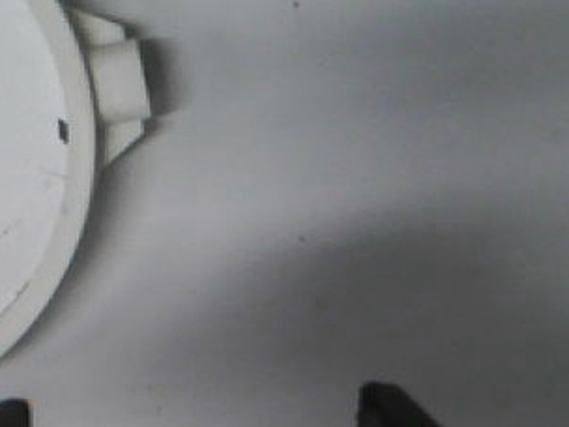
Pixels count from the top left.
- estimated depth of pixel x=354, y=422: 23.0 centimeters
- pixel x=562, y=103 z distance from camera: 23.0 centimeters
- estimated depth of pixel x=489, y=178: 23.0 centimeters
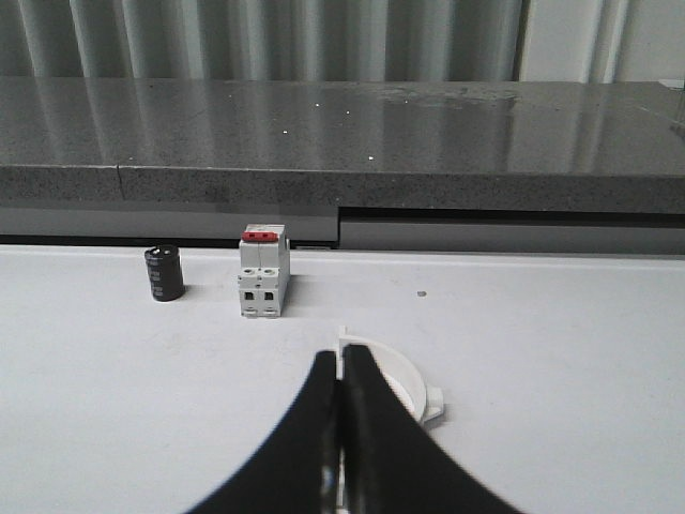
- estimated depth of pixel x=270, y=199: 55.3 centimeters
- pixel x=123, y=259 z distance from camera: 57.4 centimeters
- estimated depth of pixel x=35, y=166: 55.5 centimeters
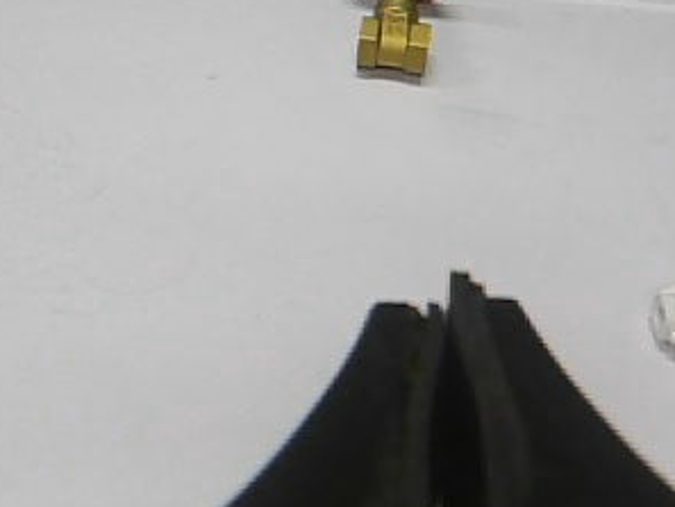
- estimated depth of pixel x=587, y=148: 50.7 centimeters
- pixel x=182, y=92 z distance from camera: 51.5 centimeters
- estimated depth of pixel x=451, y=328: 12.1 centimeters
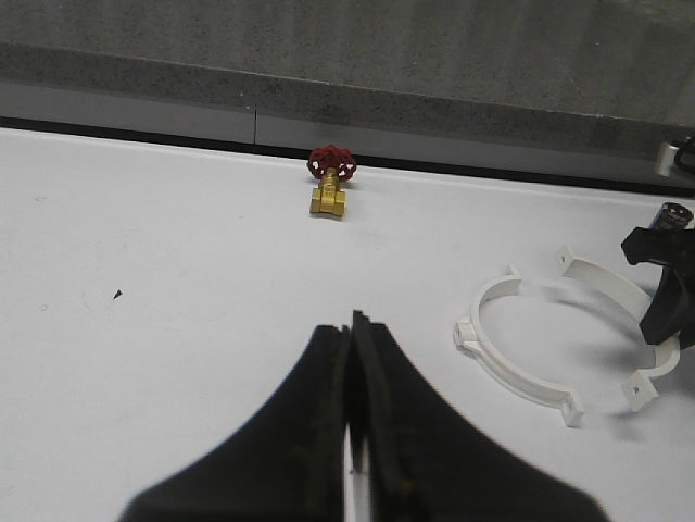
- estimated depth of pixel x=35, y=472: 31.2 centimeters
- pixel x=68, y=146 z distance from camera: 56.9 centimeters
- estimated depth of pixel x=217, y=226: 50.3 centimeters
